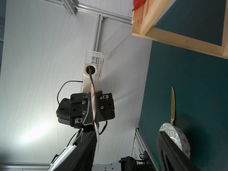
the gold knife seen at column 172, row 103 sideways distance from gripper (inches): right 7.1
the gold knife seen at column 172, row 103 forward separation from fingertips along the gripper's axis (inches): 9.1
